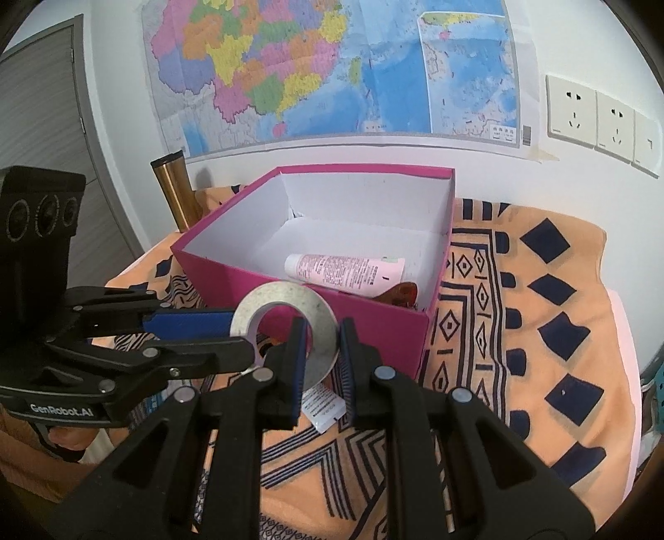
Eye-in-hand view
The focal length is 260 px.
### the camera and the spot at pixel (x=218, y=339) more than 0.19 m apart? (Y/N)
N

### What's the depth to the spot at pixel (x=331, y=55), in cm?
30.0 cm

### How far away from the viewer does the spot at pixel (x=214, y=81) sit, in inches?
16.8 in

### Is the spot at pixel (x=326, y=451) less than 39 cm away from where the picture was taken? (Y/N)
Y

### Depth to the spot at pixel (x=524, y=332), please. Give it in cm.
19.6 cm

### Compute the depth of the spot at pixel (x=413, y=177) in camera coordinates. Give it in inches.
12.5 in

